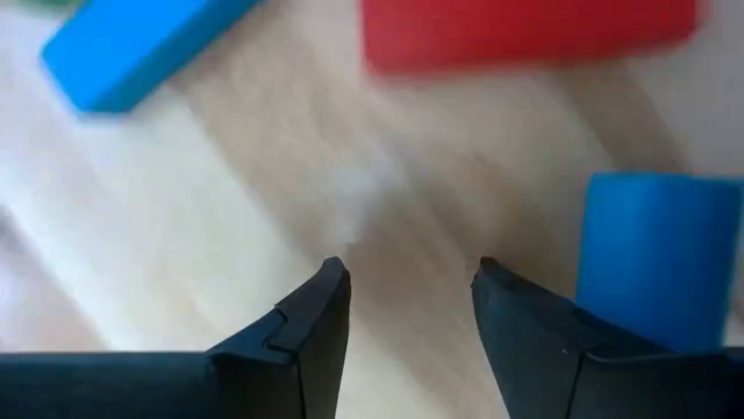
- In the photo, is the blue block seen at (657, 256) right or left of the red block seen at (523, 29)?
- right
- To increase the distance from the blue block seen at (657, 256), which vertical direction in the image should the gripper take?
- down
- On screen, must the red block seen at (523, 29) move down or up to reach the blue block seen at (657, 256)?
- down
